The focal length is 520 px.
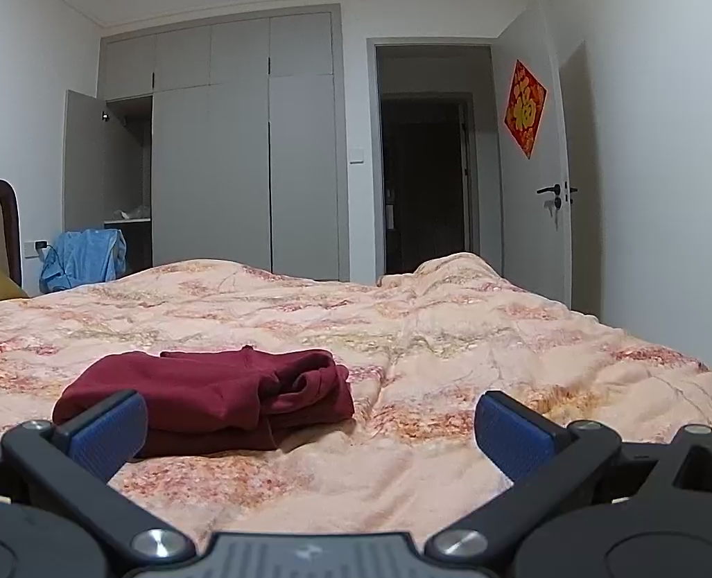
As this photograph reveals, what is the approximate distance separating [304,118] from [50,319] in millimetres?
2381

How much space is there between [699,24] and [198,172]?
288.8 centimetres

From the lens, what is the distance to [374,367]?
0.641 metres

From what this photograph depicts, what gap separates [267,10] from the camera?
3037 mm

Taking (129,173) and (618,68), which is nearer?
(618,68)

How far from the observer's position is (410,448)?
408 millimetres

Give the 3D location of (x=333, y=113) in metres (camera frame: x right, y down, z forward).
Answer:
(-0.127, -1.092, 3.076)

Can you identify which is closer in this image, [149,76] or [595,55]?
[595,55]

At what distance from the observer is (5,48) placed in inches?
84.33

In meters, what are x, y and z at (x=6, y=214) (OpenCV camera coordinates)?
(-1.674, -0.350, 2.047)

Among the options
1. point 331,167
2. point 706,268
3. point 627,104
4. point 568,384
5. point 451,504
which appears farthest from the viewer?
point 331,167

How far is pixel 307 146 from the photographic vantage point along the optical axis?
121.82 inches

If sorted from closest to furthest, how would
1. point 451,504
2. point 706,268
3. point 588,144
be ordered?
point 451,504 < point 706,268 < point 588,144

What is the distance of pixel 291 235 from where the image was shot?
10.292ft

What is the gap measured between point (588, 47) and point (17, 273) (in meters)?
3.216

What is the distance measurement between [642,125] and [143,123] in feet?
11.213

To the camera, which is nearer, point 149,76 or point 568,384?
point 568,384

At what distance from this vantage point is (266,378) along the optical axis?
0.413 metres

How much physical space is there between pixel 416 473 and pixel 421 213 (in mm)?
4351

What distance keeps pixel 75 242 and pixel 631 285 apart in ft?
9.947

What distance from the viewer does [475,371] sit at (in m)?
0.619

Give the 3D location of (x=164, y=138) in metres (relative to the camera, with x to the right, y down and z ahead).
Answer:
(-1.252, -0.995, 3.127)

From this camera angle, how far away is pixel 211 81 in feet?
10.130
